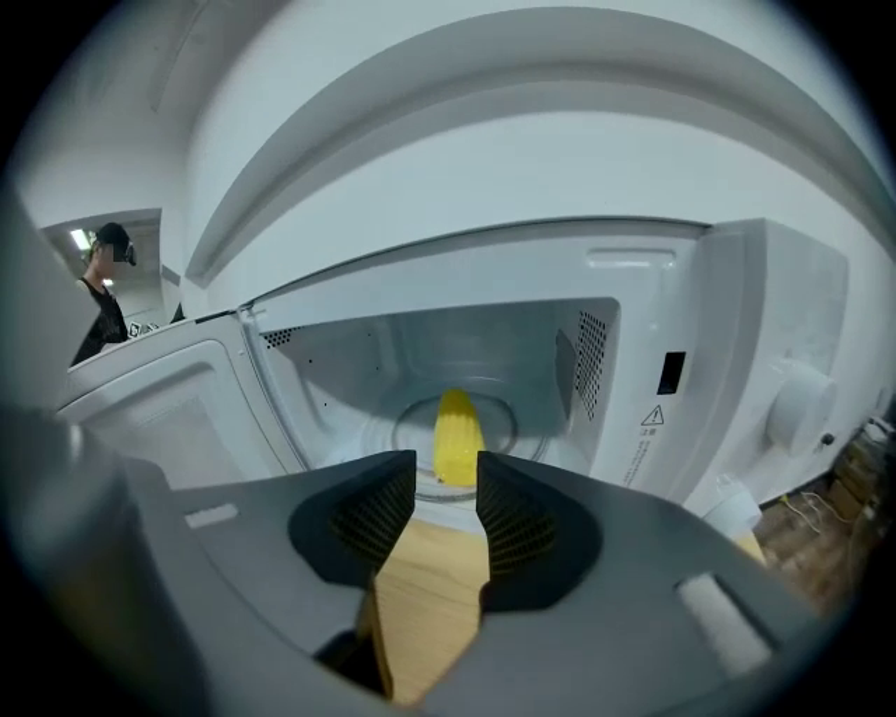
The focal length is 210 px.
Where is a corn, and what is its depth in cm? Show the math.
Location: (458, 439)
Endpoints: (434, 439), (482, 439)
Apparent size = 482 - 434 = 48 px
Physical size ≈ 4.8 cm
Distance = focal length × physical size / apparent size = 210 × 4.8 / 48 = 21.0 cm
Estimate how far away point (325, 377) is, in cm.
27.8
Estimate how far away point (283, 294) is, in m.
0.137
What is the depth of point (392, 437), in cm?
29.3
